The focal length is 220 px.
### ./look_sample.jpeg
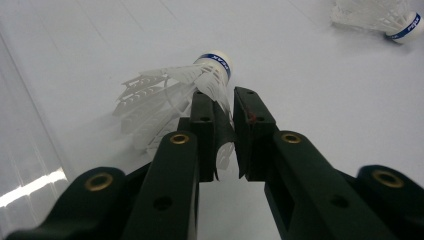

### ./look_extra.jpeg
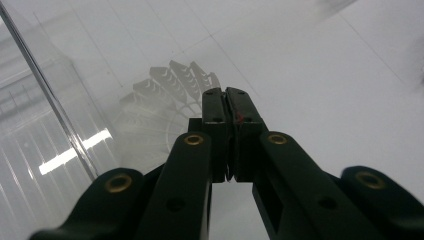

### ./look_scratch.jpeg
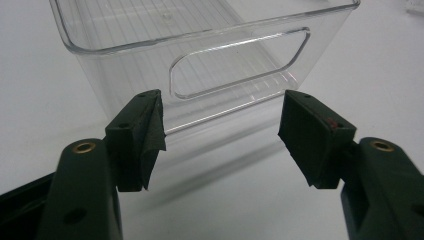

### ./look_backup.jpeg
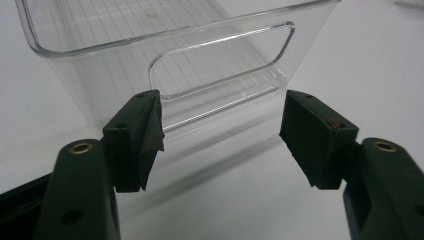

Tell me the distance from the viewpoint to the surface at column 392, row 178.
6.1 cm
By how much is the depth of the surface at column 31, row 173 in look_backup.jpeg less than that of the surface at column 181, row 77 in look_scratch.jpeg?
5.6 cm
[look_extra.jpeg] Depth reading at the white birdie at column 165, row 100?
18.1 cm
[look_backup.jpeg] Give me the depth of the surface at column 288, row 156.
15.5 cm
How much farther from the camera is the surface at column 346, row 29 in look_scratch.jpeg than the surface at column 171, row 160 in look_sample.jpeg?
19.5 cm
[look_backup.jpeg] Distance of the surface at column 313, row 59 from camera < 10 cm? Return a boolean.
false
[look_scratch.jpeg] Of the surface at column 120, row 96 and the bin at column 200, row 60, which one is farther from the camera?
the bin at column 200, row 60
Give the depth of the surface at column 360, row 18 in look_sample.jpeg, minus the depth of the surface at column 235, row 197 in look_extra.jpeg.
3.6 cm
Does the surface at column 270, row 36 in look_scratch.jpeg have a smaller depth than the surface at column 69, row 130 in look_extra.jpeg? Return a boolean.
true
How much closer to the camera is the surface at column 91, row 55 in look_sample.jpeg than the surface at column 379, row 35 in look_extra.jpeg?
5.5 cm
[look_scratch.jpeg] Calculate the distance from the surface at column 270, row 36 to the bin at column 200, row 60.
9.2 cm
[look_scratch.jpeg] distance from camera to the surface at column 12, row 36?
18.3 cm
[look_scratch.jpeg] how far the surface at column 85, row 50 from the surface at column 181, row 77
10.8 cm
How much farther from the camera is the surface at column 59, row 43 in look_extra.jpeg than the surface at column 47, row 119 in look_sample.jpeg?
5.9 cm
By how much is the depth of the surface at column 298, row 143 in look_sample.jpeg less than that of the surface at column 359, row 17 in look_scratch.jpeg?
20.5 cm
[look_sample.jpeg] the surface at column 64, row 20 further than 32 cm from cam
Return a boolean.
false
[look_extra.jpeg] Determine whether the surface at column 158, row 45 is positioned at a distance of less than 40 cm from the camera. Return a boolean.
true
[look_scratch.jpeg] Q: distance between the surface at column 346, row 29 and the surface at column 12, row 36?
34.4 cm
